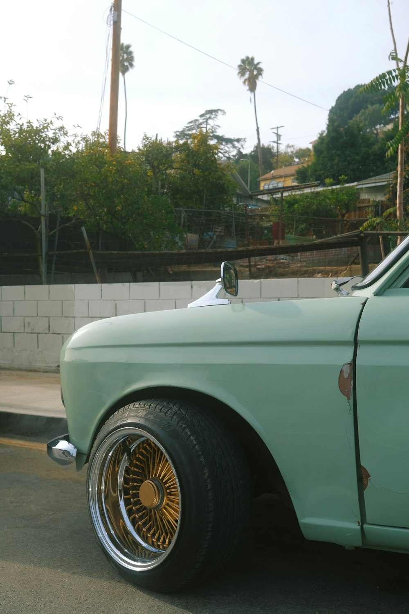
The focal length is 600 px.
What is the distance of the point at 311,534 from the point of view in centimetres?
217

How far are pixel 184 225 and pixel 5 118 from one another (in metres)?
4.96

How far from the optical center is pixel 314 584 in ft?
8.16

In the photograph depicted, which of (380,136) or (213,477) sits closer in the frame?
(213,477)

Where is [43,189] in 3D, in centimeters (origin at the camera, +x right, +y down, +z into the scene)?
(-255, -186, 954)

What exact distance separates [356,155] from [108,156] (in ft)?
135

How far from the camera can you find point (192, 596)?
2.37m

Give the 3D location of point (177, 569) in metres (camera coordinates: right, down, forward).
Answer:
(-0.10, 0.99, 2.28)

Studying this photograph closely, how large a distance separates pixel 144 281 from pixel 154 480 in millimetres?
9432

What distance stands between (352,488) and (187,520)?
2.02 feet

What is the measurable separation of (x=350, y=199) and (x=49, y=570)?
34.7 meters

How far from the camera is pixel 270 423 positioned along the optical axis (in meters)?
2.23

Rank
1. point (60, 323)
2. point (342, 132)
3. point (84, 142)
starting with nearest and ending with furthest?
1. point (60, 323)
2. point (84, 142)
3. point (342, 132)

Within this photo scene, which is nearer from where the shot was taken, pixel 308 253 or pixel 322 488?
pixel 322 488

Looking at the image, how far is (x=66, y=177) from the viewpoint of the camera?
14156 millimetres

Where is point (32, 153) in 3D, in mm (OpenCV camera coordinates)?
(-4031, -3608, 14141)

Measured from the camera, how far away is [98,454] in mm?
2572

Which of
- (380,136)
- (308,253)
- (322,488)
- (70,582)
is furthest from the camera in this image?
(380,136)

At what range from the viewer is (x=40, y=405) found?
6.43 metres

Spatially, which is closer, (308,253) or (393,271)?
(393,271)

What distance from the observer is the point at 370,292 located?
225 centimetres

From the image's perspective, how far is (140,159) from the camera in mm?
21875

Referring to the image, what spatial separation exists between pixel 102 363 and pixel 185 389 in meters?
0.45
